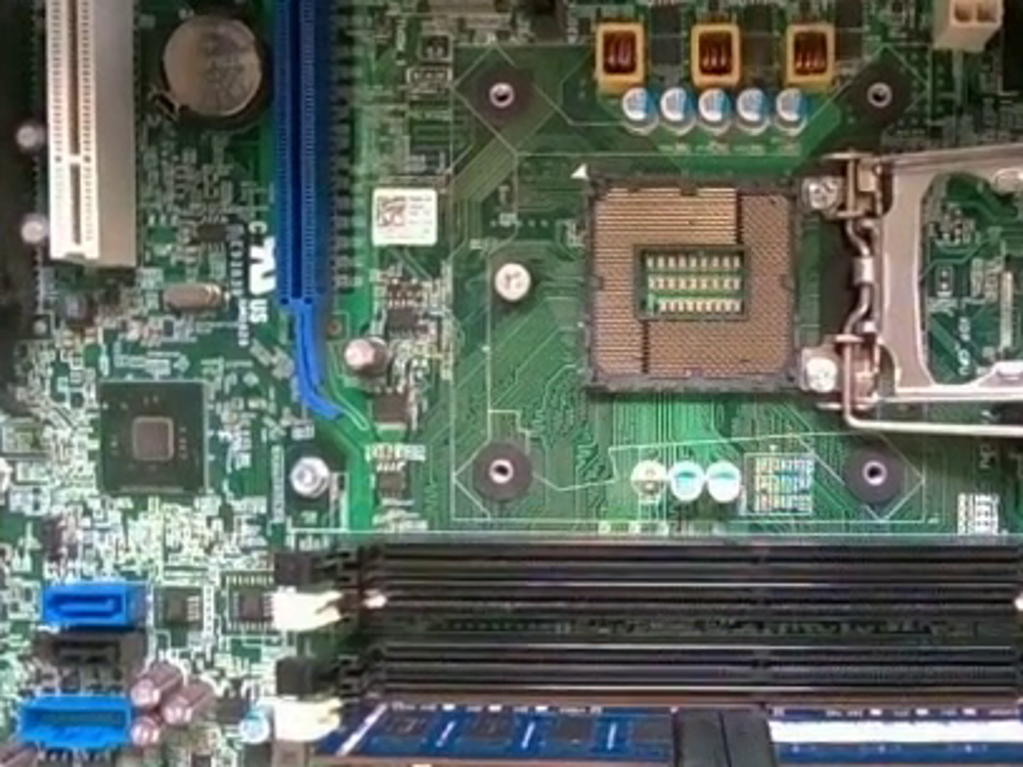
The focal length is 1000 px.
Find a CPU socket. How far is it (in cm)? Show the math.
Pixel: (700, 280)
Edge pixels: (591, 287), (793, 287)
Span in the image = 793 - 591 = 202 px
True span ≈ 4.0 cm
Depth = focal length × true span / span in the image = 1000 × 4.0 / 202 = 19.8 cm
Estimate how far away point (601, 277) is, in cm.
19.8
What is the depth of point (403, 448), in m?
0.202
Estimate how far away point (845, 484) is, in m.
0.200
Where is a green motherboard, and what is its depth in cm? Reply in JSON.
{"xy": [476, 401], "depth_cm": 20.1}
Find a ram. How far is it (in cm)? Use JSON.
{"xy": [496, 733], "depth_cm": 18.5}
